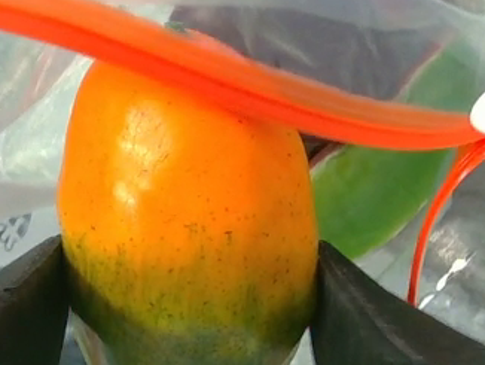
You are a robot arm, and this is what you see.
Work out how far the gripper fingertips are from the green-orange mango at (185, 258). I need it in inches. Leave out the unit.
1.4
